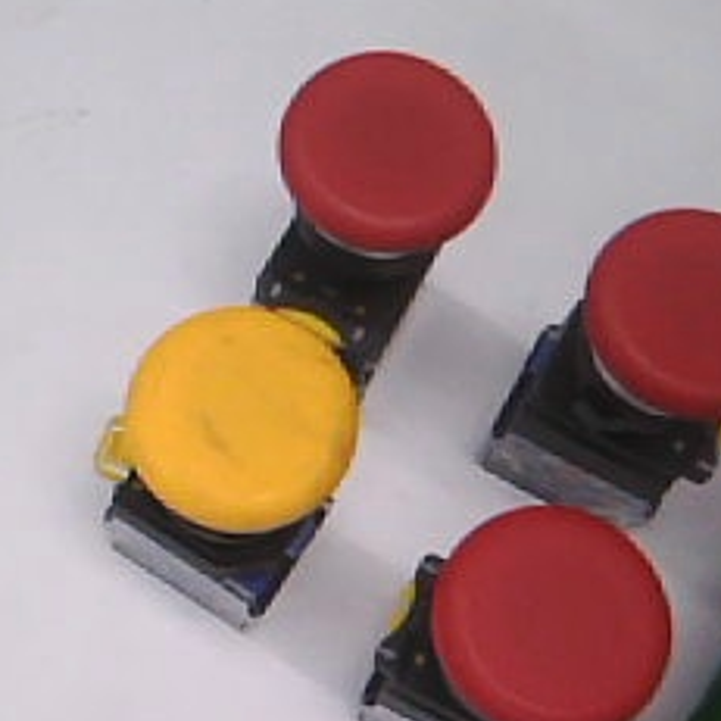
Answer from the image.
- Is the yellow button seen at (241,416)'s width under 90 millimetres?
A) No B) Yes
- B
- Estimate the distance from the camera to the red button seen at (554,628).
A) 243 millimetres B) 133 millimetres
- A
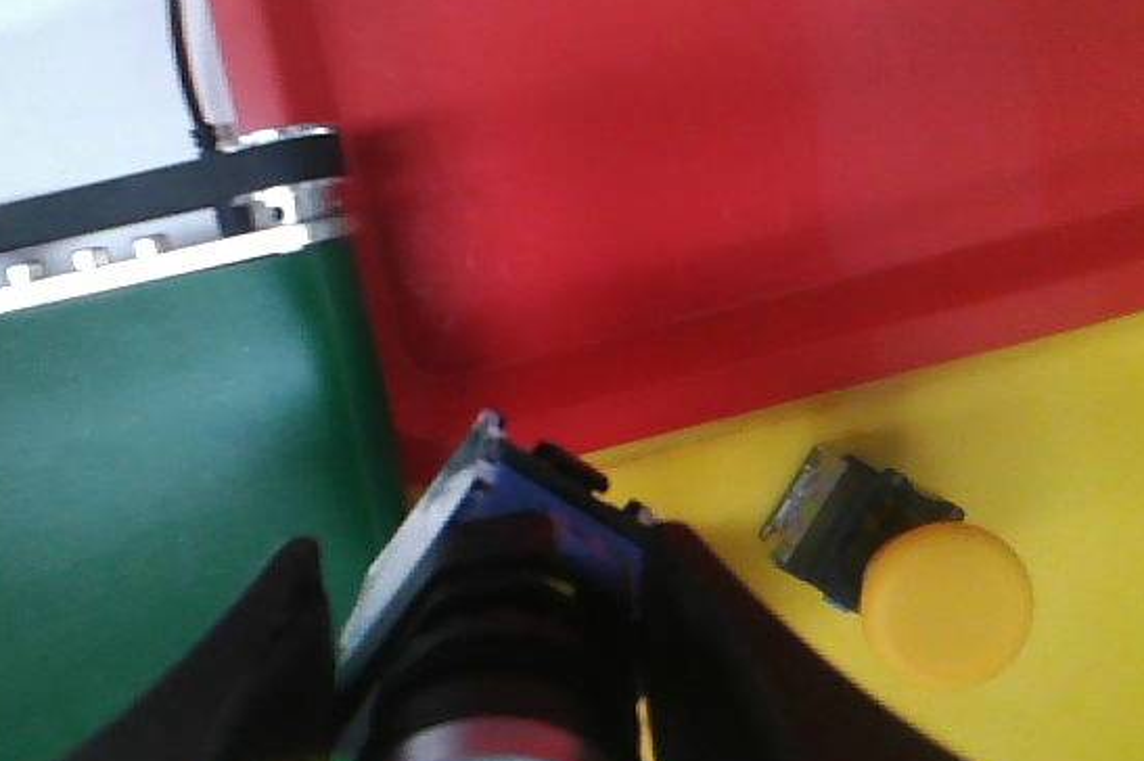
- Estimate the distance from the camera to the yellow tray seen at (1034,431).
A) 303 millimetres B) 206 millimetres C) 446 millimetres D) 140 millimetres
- A
